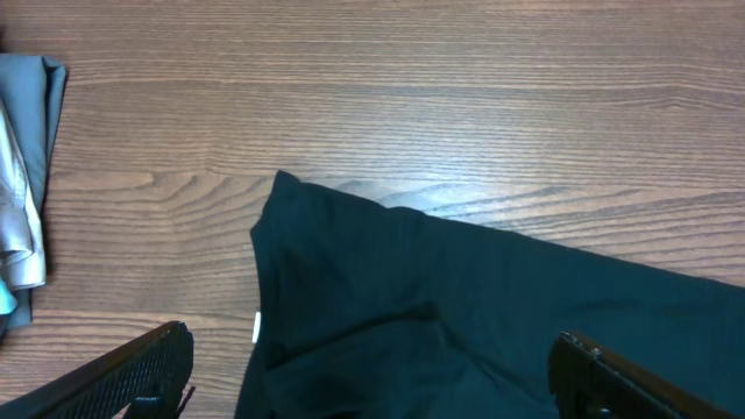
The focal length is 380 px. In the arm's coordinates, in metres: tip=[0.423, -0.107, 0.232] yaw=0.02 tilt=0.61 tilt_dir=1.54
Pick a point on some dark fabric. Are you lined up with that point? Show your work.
Dark fabric: pixel (420, 304)
Where the gripper would land if it went straight down: (362, 291)
Offset right in the picture ≈ 0.050 m
Offset up in the picture ≈ -0.010 m
Picture right, in the arm's axes = (cos(yaw), sin(yaw)) = (cos(0.02), sin(0.02)) = (1.000, 0.020)
Picture up, in the arm's axes = (-sin(yaw), cos(yaw)) = (-0.020, 1.000)
Move = offset right · picture right + offset up · picture up = 0.050 · (1.000, 0.020) + (-0.010) · (-0.020, 1.000) = (0.050, -0.009) m
Goal = tip + move = (0.423, -0.107) + (0.050, -0.009) = (0.473, -0.116) m
Length of the move = √(0.050² + (-0.009)²) = 0.051 m
Lined up (within 0.02 m)? 0.051 ≥ 0.02, so no
